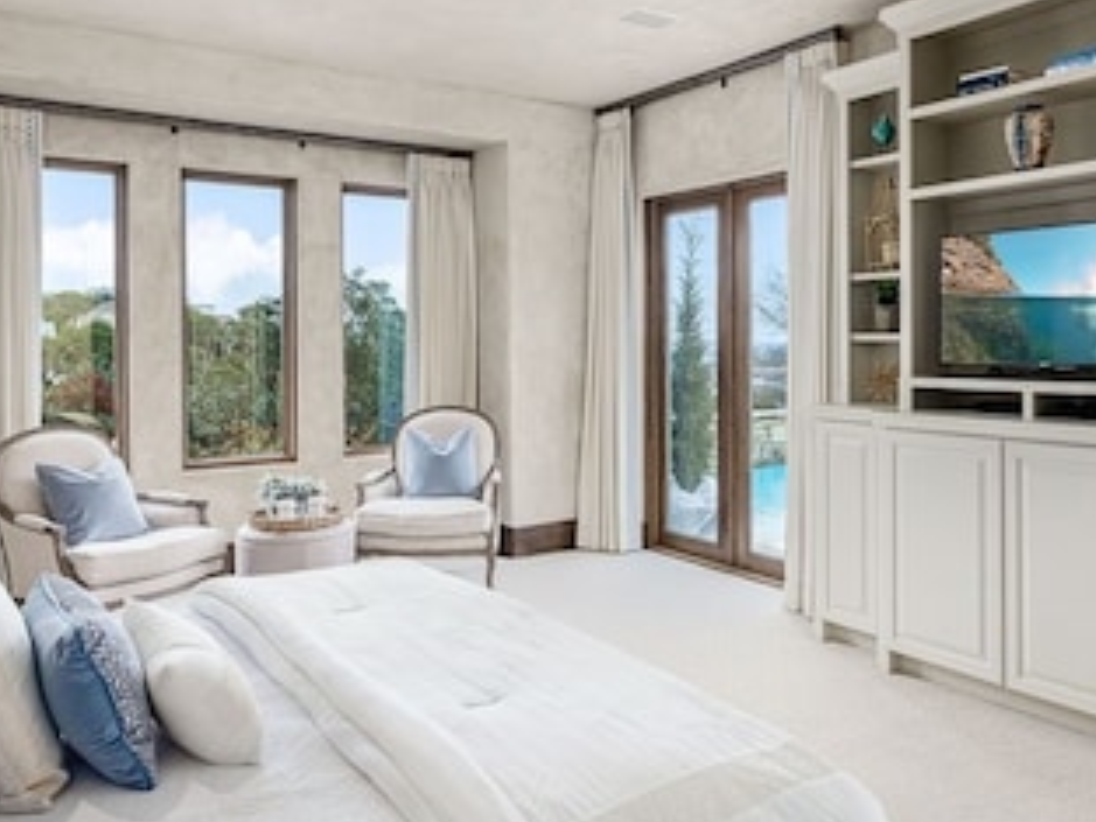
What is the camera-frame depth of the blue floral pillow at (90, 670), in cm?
164.6
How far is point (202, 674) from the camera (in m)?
1.704
